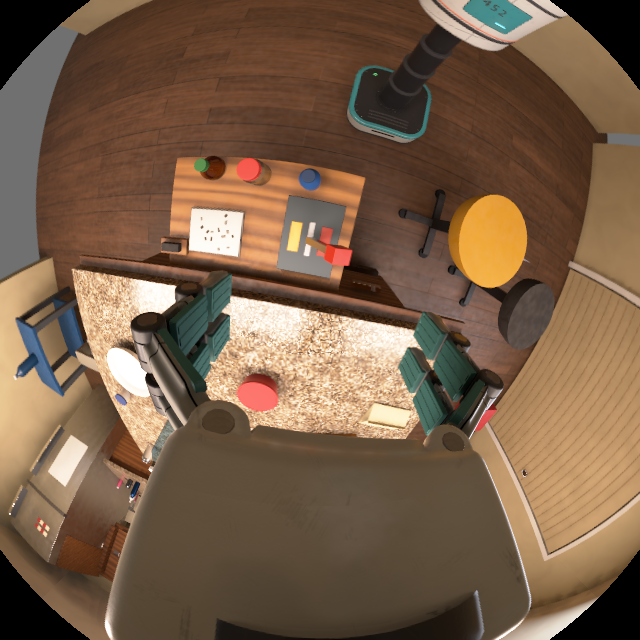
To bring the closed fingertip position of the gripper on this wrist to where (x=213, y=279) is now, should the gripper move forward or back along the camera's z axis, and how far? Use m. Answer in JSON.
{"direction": "back", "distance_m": 0.032}

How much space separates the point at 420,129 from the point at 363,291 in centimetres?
103.6

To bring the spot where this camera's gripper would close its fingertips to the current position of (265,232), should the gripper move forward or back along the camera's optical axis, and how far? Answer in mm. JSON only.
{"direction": "forward", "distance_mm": 520}

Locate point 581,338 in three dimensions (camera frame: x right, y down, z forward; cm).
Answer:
(248.9, 17.6, 125.5)

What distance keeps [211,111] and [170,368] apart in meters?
1.847

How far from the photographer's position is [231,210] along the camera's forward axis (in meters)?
0.626

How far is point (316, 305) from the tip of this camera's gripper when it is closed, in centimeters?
55.9

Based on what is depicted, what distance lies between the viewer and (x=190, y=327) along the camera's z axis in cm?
9.0

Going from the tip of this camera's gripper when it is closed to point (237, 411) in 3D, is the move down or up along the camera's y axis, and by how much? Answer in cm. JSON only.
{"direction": "down", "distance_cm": 1.9}

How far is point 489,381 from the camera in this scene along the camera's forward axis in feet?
0.273

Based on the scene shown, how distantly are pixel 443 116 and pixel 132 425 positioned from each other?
283.8 cm

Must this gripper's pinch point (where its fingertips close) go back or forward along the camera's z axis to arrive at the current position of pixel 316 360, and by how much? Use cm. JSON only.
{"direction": "forward", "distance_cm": 60.2}

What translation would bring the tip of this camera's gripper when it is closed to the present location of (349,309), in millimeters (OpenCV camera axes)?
(89, -36, 579)

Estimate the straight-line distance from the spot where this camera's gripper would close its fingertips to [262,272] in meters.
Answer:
0.628

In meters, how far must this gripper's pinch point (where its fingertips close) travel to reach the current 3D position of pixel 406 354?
0.061

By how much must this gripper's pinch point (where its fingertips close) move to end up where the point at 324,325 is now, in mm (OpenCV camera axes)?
(11, 13, 542)

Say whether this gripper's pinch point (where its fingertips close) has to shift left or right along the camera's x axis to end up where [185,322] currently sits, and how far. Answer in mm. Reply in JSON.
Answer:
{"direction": "left", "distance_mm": 56}

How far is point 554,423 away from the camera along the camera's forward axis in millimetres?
1356

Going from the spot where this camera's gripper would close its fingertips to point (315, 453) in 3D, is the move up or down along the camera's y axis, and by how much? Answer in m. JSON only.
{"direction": "down", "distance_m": 0.025}

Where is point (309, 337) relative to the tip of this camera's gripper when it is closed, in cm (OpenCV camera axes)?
(-3.4, 4.9, 56.2)
